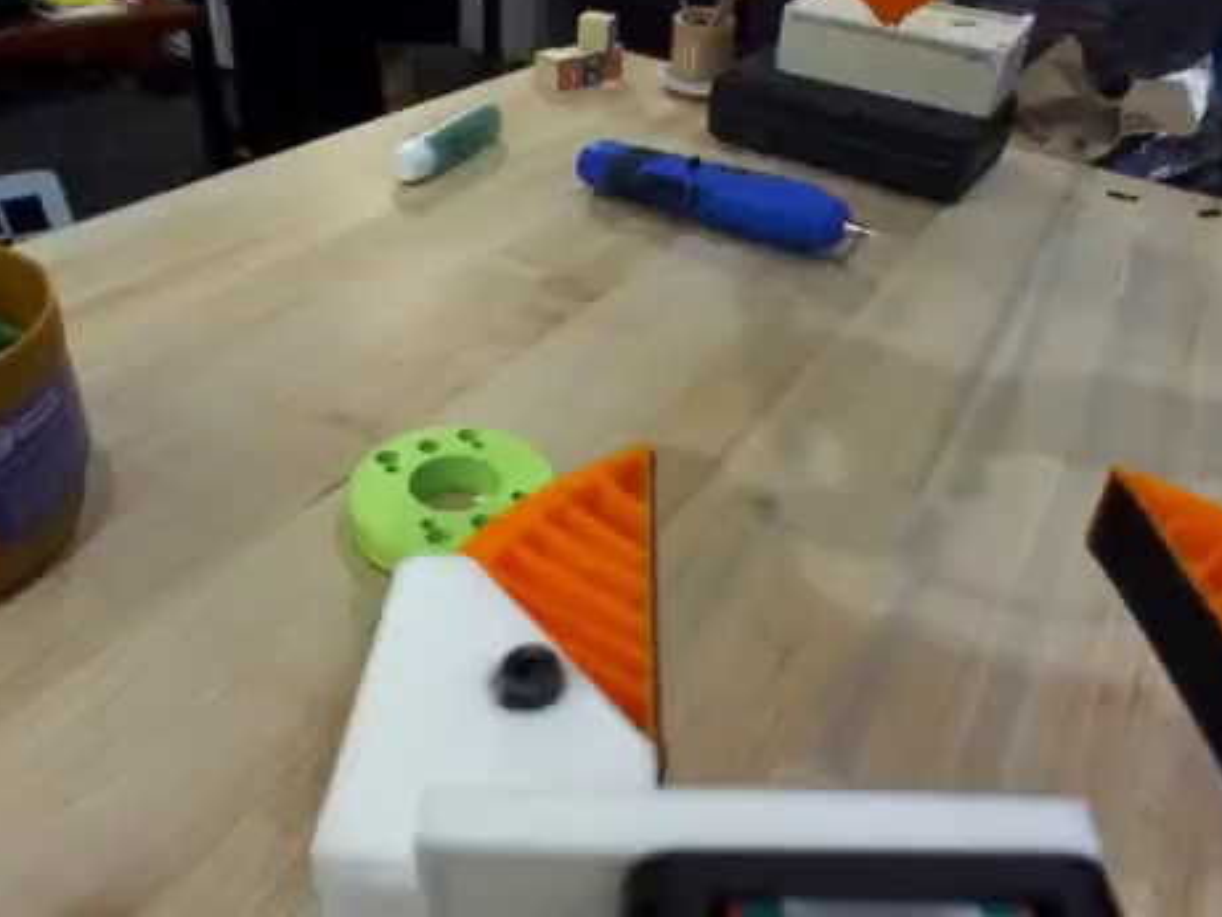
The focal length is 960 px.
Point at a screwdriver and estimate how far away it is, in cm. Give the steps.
Position in the image: (772, 210)
Opposite edges: (580, 161), (868, 233)
Size in the image = √((868 - 580)² + (233 - 161)²) = 297 px
True size ≈ 21.8 cm
Distance = focal length · true size / size in the image = 960 · 21.8 / 297 = 70.5 cm
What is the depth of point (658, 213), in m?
0.717
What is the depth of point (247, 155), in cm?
280.7
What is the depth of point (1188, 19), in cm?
132.4
